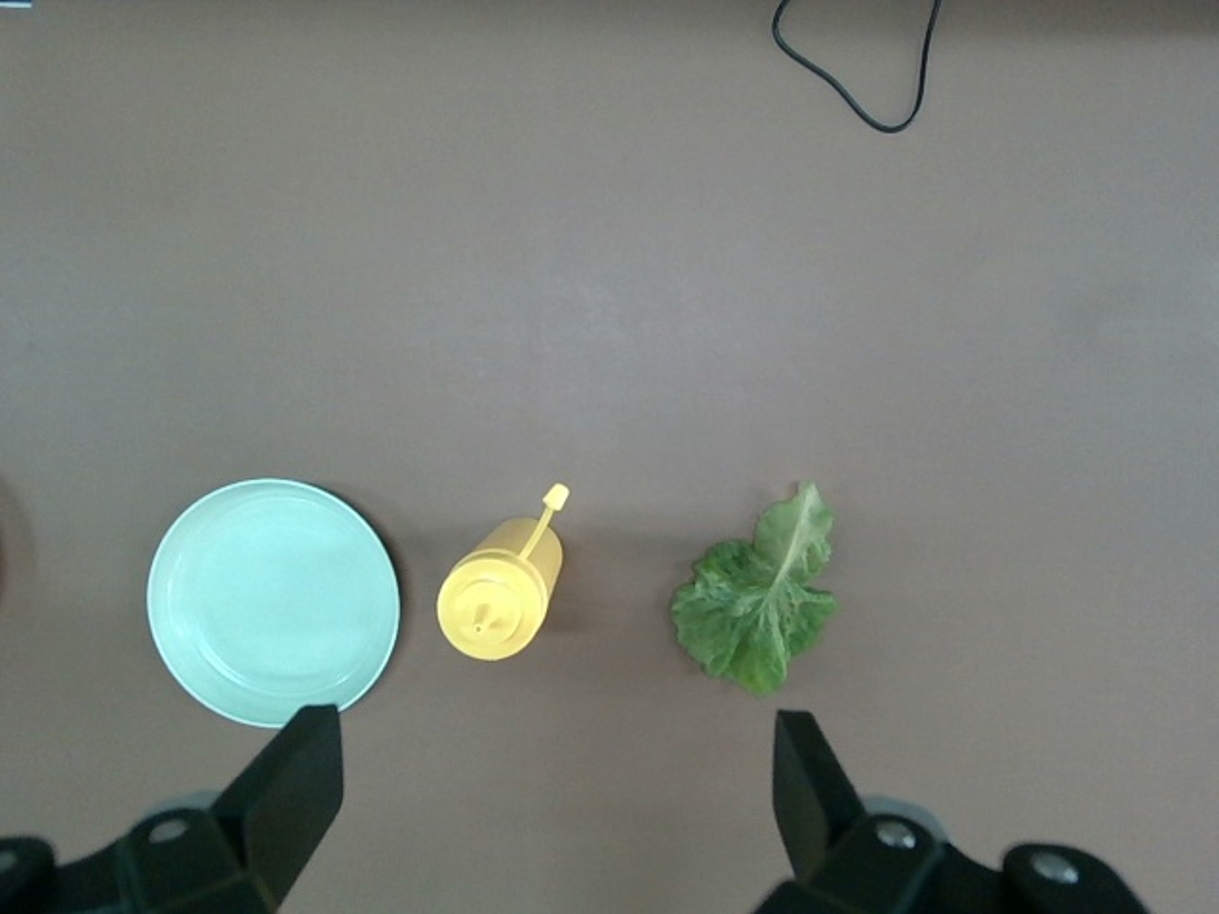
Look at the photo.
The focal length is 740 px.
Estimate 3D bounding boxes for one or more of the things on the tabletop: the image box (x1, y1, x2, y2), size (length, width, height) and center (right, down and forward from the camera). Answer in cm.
1. yellow squeeze bottle: [438, 484, 570, 661]; [8.8, 6.2, 17.7]; [-5.6, 7.3, 50.5] cm
2. green lettuce leaf: [670, 484, 836, 695]; [15.9, 10.9, 2.2]; [12.6, 10.6, 58.3] cm

